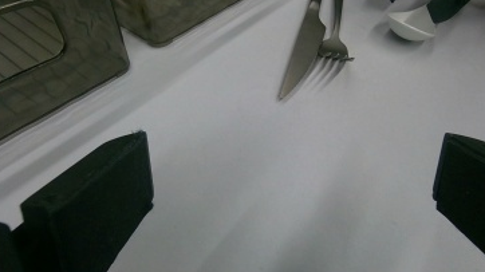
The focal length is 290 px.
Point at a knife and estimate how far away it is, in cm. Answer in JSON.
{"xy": [312, 28], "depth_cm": 25.2}
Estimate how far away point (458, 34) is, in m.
0.280
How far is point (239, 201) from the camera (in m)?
0.149
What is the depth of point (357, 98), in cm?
20.7
